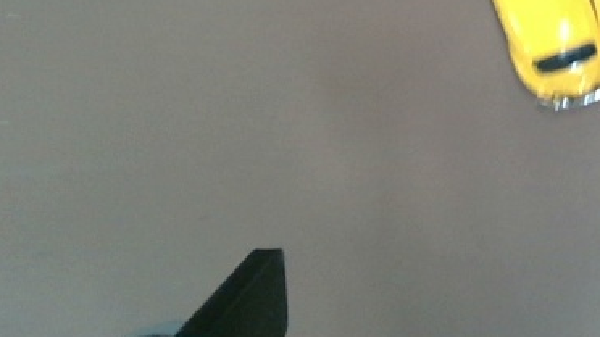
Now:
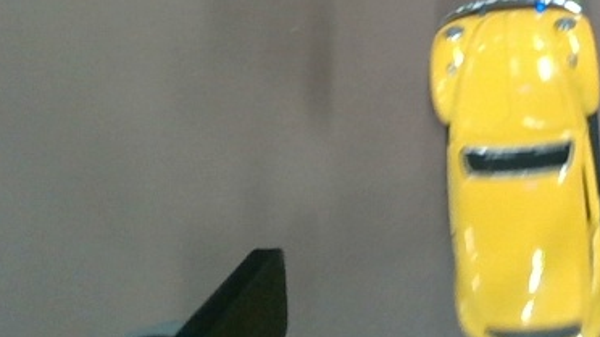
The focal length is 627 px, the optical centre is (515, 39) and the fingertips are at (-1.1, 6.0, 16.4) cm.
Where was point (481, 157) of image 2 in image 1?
out of view
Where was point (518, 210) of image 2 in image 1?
out of view
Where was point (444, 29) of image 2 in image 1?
out of view
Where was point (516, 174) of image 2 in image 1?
out of view
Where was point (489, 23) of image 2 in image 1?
out of view
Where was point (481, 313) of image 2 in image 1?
[525, 46]
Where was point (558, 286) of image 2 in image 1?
[571, 14]
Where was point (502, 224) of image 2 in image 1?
out of view
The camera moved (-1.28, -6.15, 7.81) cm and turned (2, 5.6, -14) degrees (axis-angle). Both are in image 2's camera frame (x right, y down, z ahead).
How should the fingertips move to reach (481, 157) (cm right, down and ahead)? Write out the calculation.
In image 1: out of view, so can't triangulate
Depth by eye ≈ 15.6 cm
Right of the camera = (x - centre x) * depth / focal length = (481 - 515) * 15.6 / 627 = -0.8 cm
Down from the camera = (y - centre y) * depth / focal length = (157 - 39) * 15.6 / 627 = 2.9 cm
Offset = (right, down, depth) - fingertips = (-0.8, 2.9, 15.6) - (-1.1, 6.0, 16.4) = (0.3, -3.1, -0.8) cm
If I closed now, would that point be between the fingertips? no
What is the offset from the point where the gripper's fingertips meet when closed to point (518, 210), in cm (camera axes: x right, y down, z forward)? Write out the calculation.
In image 1: out of view, so can't triangulate
Depth by eye ≈ 15.5 cm
Right of the camera = (x - centre x) * depth / focal length = (518 - 515) * 15.5 / 627 = 0.1 cm
Down from the camera = (y - centre y) * depth / focal length = (210 - 39) * 15.5 / 627 = 4.2 cm
Offset = (right, down, depth) - fingertips = (0.1, 4.2, 15.5) - (-1.1, 6.0, 16.4) = (1.2, -1.8, -0.9) cm
If I closed now, would that point be between the fingertips? no
